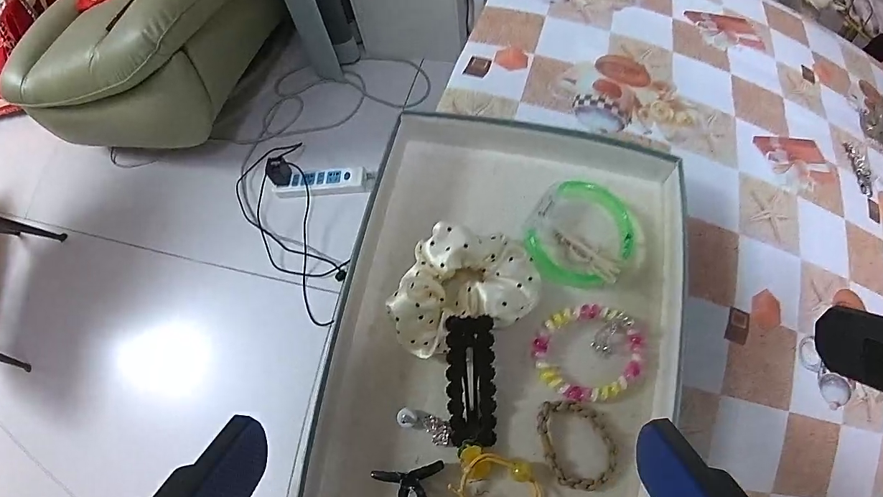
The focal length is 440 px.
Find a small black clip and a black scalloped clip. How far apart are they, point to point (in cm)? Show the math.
Small black clip: pixel (409, 485), depth ≈ 24.3 cm
Black scalloped clip: pixel (470, 381), depth ≈ 26.1 cm
Offset across the image ≈ 7.1 cm
Depth offset = 26.1 - 24.3 = 1.8 cm
Straight-line distance = √(offset across the image² + depth offset²) = √(7.1² + 1.8²) = 7.3 cm
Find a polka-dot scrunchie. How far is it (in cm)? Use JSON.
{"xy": [459, 284], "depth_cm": 27.6}
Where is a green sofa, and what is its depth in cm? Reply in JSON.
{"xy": [158, 18], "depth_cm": 54.6}
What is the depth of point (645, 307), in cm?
28.5
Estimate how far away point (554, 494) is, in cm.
25.2
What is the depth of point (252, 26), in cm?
83.7
